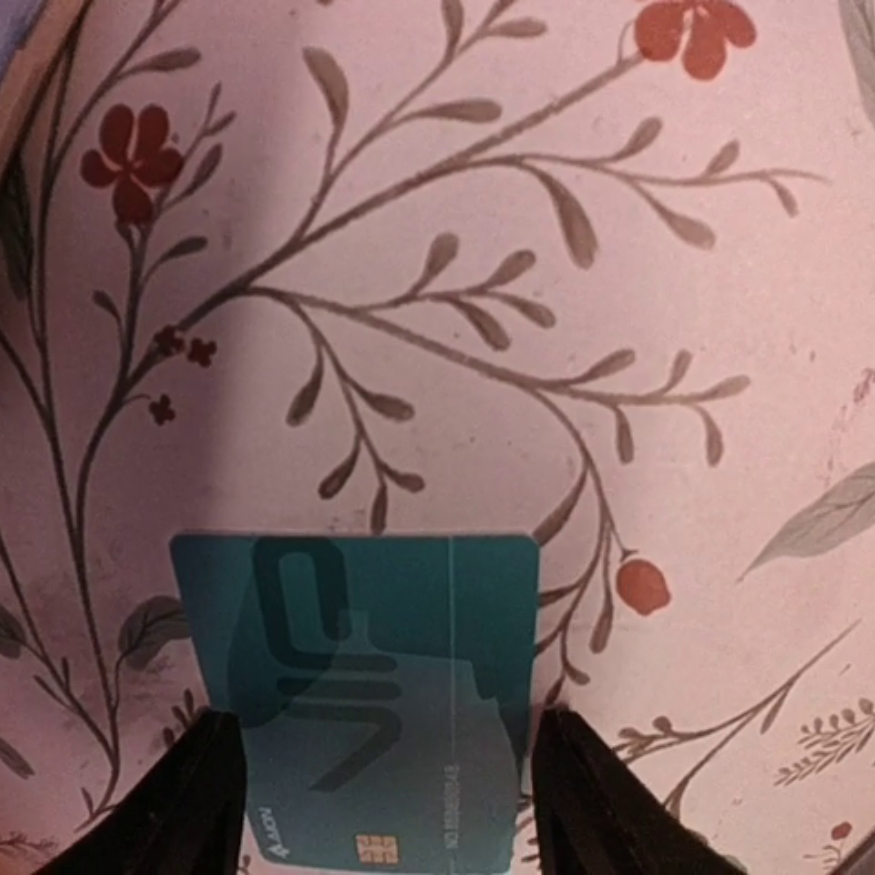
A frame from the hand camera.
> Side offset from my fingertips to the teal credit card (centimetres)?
Left 0.4 centimetres
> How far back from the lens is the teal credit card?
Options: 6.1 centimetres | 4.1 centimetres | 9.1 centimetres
9.1 centimetres
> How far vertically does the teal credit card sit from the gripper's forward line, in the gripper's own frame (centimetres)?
Up 1.5 centimetres
